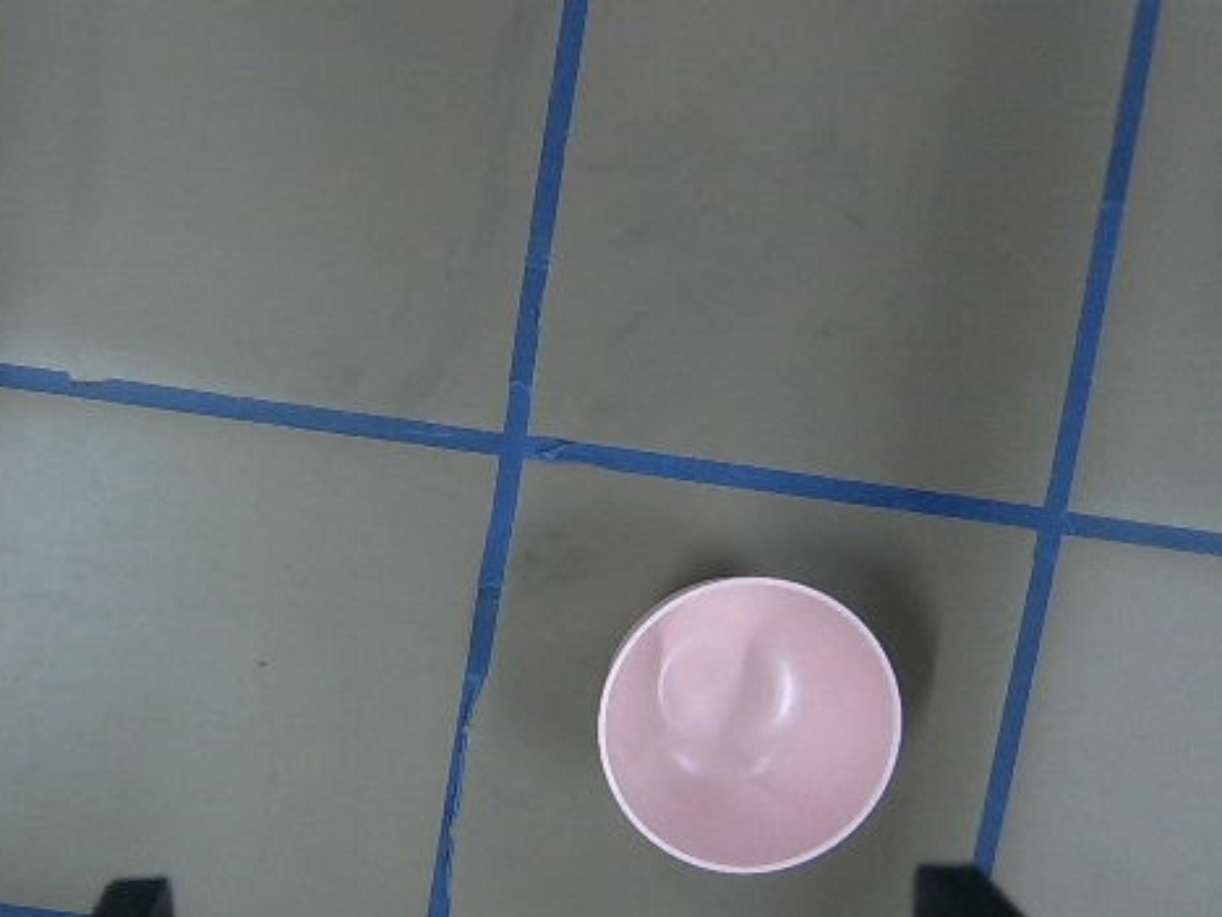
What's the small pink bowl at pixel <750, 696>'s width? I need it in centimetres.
About 11.8 cm
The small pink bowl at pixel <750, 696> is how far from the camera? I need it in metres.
About 0.529 m
